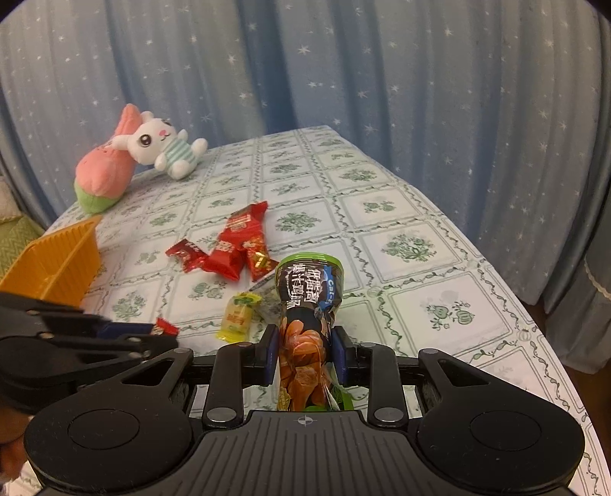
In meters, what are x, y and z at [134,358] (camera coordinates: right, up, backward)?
(-0.095, -0.052, -0.132)

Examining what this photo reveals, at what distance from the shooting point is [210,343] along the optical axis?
0.709 ft

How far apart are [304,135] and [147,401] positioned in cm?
64.4

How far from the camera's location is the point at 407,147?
2.382 feet

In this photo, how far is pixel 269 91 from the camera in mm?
657

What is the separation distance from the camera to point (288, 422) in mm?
55

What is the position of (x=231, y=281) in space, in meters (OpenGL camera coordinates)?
(-0.070, -0.016, -0.270)

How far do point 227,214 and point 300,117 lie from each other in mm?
489

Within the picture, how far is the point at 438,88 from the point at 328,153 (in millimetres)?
413

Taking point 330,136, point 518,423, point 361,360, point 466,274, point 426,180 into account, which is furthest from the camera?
point 426,180

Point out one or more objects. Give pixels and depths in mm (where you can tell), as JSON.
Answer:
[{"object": "orange plastic basket", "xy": [57, 263]}, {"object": "pink plush", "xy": [105, 176], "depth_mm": 418}, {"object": "white rabbit plush", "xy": [164, 149], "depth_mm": 484}]

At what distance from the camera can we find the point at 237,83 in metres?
0.58

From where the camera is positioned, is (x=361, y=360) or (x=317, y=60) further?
(x=317, y=60)

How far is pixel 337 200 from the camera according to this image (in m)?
0.35

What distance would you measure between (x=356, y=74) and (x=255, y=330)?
710 millimetres

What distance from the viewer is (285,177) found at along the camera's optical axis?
0.43 metres

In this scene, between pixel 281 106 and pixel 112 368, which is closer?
pixel 112 368

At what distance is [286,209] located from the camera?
354mm
